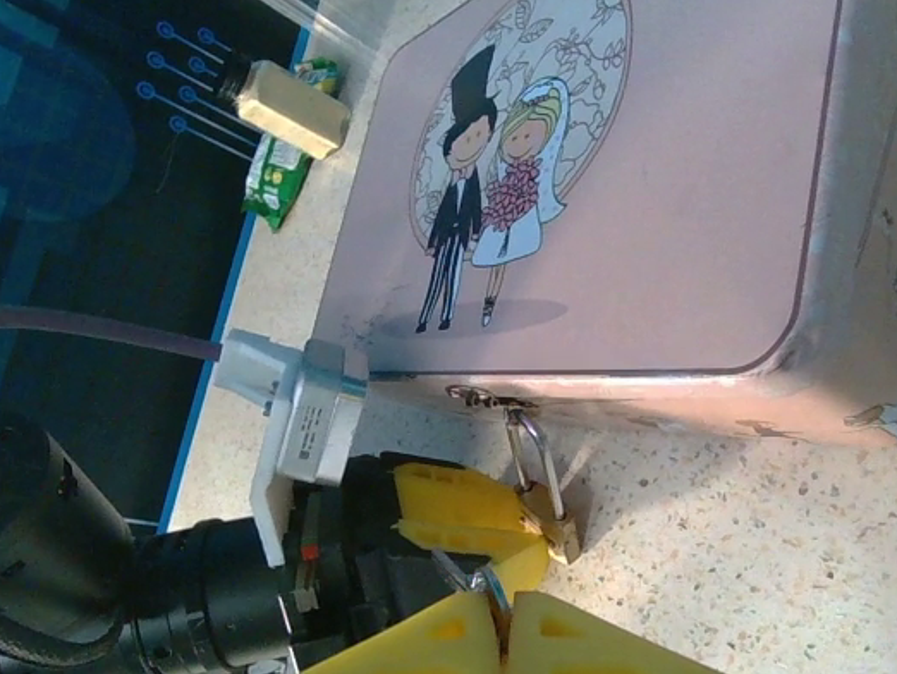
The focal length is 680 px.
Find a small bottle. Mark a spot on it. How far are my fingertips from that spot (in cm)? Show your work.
Where the fingertips would meet: at (505, 631), depth: about 9.3 cm
Small bottle: at (274, 100), depth: about 55.1 cm
Ahead = object depth - fingertip depth = 55.1 - 9.3 = 45.8 cm
Right of the fingertips: about -18.4 cm
Down from the fingertips: about -26.6 cm
Straight-line distance = sqrt(ahead^2 + right^2 + down^2) = sqrt(45.8^2 + (-18.4)^2 + (-26.6)^2) = 56.1 cm
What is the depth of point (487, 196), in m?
0.240
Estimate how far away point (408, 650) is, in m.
0.074
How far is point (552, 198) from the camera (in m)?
0.213
